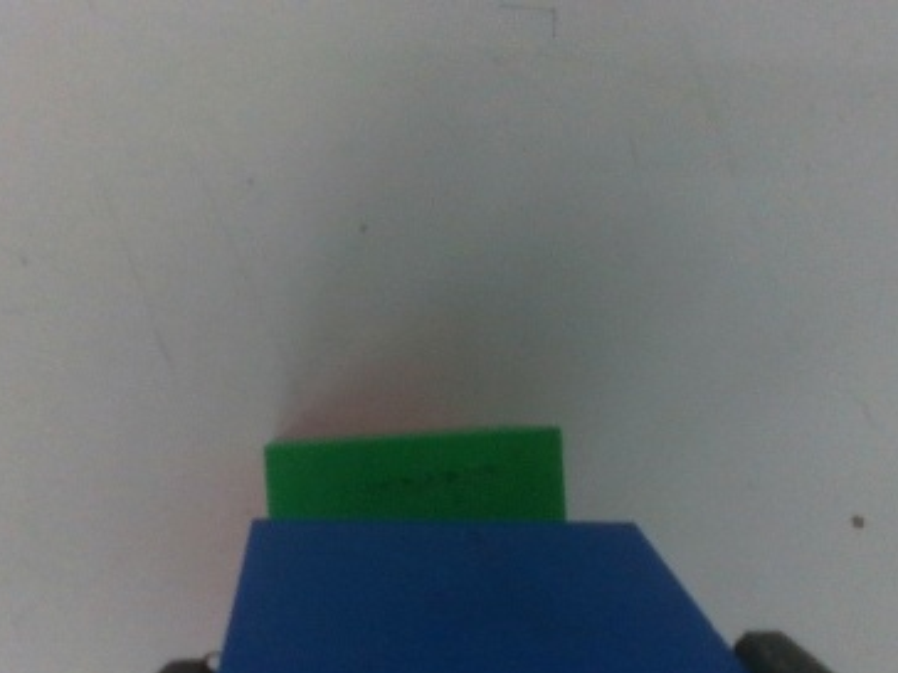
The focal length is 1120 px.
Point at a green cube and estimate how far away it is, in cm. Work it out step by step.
Pixel: (479, 472)
Edge pixels: (267, 473), (561, 473)
Size in the image = 561 - 267 = 294 px
Physical size ≈ 5.2 cm
Distance from the camera = focal length × physical size / size in the image = 1120 × 5.2 / 294 = 19.8 cm
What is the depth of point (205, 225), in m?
0.270
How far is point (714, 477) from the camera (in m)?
0.289
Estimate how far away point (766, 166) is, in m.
0.288
